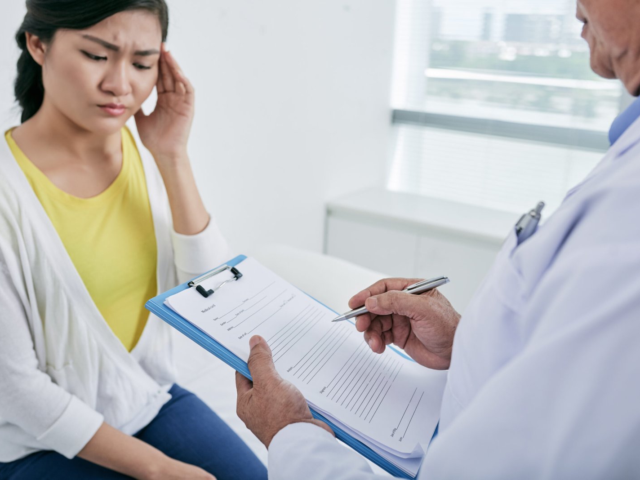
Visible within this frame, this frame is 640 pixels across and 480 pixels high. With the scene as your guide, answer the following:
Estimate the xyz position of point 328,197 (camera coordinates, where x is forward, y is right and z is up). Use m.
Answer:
(2.68, 0.04, 0.21)

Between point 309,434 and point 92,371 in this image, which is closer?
point 309,434

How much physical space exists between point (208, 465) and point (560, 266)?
900 mm

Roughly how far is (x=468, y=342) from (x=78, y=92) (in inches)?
31.6

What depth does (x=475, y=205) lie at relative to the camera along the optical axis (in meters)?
2.77

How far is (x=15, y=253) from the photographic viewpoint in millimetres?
942

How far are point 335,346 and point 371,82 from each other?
212cm

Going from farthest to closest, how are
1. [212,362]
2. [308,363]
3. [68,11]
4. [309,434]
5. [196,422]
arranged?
[212,362] → [196,422] → [68,11] → [308,363] → [309,434]

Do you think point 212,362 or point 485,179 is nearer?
point 212,362

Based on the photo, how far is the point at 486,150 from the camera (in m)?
2.79

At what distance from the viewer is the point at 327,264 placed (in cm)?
182

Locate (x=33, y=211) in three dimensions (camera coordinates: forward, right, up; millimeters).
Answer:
(965, -505, 49)

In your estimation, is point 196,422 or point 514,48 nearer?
point 196,422

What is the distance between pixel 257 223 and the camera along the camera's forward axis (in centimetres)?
224

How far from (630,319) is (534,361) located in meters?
0.08

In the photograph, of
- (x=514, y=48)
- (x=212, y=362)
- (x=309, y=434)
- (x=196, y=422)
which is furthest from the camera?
(x=514, y=48)

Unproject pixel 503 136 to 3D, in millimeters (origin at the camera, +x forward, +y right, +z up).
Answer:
(2724, 910, 512)

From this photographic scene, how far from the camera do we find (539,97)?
260 cm

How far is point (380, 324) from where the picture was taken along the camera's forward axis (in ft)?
2.98

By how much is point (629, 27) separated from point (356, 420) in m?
0.54

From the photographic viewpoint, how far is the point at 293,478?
2.02 feet

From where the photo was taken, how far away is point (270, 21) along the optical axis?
79.6 inches

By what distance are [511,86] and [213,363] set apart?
6.41 feet
